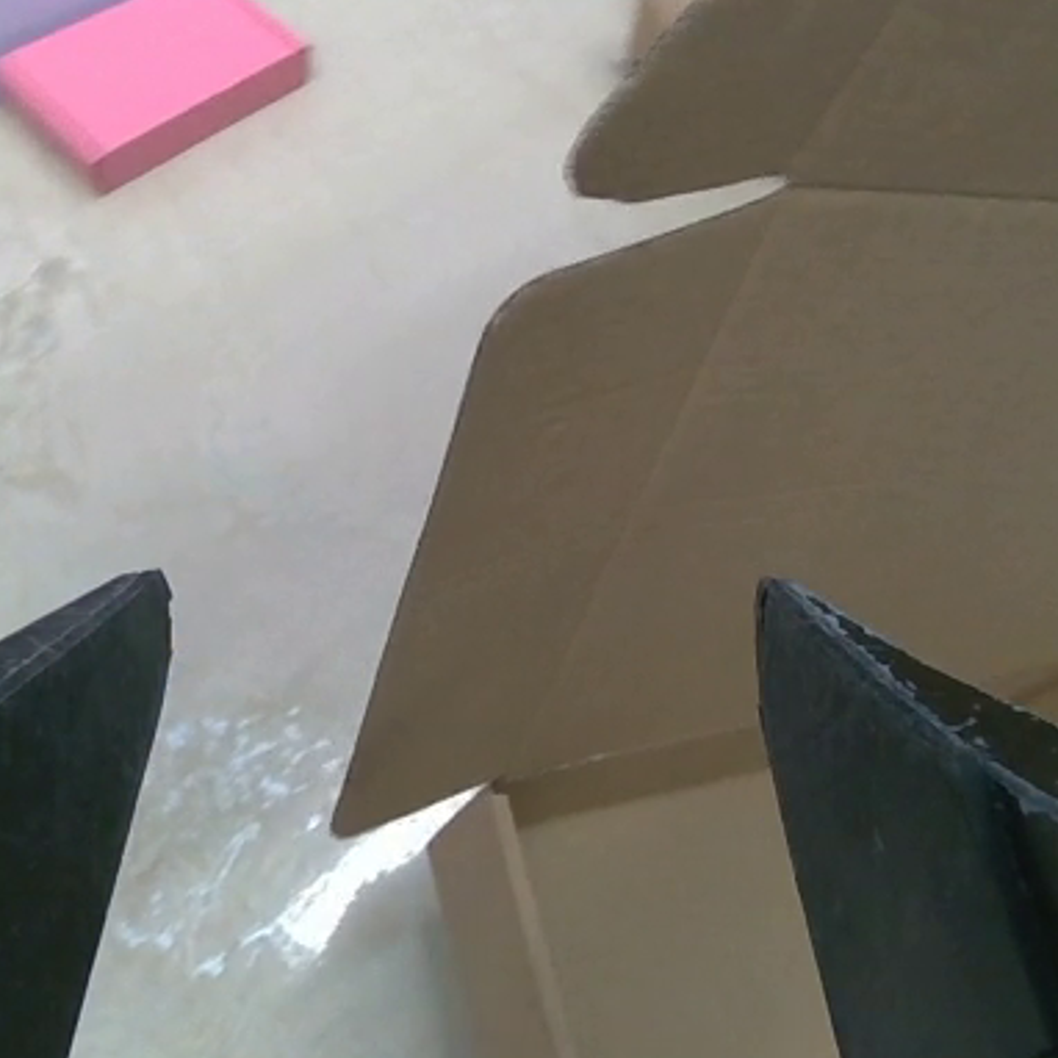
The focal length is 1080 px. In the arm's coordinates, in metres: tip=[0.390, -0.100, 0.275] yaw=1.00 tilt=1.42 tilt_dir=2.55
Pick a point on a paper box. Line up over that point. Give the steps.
Paper box: pixel (1026, 383)
Going straight down, the gripper lands at: (402, 820)
Error right in the image ≈ 0.125 m
Error up in the image ≈ 0.073 m
Image right, in the arm's axes = (cos(yaw), sin(yaw)) = (cos(1.00), sin(1.00)) = (0.540, 0.841)
Image up, in the arm's axes = (-sin(yaw), cos(yaw)) = (-0.841, 0.540)
Move = error right · image right + error up · image up = 0.125 · (0.540, 0.841) + 0.073 · (-0.841, 0.540) = (0.006, 0.145) m
Target = tip + move = (0.390, -0.100) + (0.006, 0.145) = (0.396, 0.045) m
Distance to move = √(0.006² + 0.145²) = 0.145 m
Lined up before moving (within 0.02 m)? 0.145 ≥ 0.02, so no
